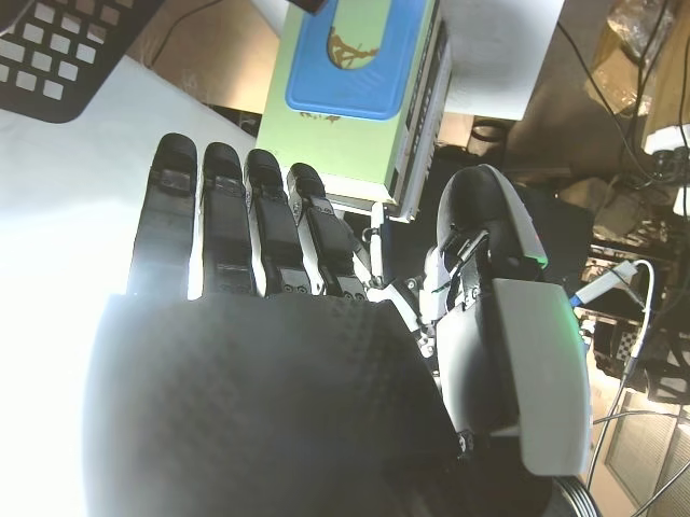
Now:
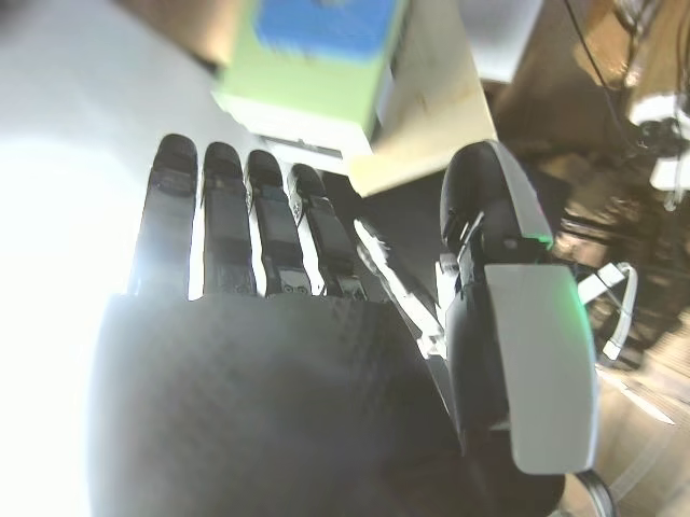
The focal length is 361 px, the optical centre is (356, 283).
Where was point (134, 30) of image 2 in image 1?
[179, 99]
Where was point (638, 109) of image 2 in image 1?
[650, 138]
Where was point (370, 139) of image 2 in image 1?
[390, 186]
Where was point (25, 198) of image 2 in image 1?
[86, 249]
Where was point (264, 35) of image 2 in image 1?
[293, 98]
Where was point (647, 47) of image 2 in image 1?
[655, 78]
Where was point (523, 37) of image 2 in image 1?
[531, 81]
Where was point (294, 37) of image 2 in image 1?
[320, 100]
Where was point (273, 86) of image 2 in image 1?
[302, 144]
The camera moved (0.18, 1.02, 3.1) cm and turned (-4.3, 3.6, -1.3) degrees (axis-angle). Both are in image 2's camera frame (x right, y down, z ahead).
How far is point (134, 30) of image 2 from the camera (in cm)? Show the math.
In image 1: (179, 99)
Lens distortion: too large to triangulate
Estimated depth ≈ 40.7 cm
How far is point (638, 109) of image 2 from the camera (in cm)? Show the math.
In image 1: (650, 138)
Lens distortion: too large to triangulate
Estimated depth ≈ 69.6 cm
